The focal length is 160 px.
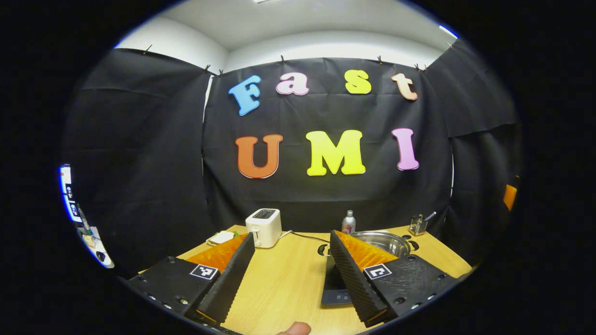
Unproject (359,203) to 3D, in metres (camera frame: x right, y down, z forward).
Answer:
(0.361, 0.238, 0.839)

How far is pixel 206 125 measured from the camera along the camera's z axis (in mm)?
970

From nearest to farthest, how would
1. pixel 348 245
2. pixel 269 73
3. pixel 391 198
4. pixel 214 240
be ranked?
pixel 348 245, pixel 214 240, pixel 391 198, pixel 269 73

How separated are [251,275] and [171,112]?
41.49 inches

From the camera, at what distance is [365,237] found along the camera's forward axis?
0.480 meters

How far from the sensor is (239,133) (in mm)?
960

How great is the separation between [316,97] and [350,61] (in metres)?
0.497

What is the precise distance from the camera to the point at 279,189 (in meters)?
0.911

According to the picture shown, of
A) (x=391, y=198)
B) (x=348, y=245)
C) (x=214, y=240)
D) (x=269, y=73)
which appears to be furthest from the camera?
(x=269, y=73)

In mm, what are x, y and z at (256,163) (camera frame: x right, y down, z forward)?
(-260, -31, 937)

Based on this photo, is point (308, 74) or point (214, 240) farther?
point (308, 74)

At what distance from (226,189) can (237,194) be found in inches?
3.35

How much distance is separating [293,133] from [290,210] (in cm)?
52.6

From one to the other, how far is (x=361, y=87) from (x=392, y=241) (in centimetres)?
101.8

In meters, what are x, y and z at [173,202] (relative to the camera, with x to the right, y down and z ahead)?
(-0.710, 0.226, 0.653)

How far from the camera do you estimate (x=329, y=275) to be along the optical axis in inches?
13.53

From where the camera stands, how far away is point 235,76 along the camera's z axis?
0.973 meters

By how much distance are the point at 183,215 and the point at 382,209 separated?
1.210 m

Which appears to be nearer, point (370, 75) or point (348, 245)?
point (348, 245)

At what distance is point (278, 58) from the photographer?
105.4 cm

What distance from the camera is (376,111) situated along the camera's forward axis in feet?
2.746

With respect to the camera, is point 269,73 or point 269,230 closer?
point 269,230

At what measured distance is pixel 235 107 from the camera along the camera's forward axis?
0.970 m
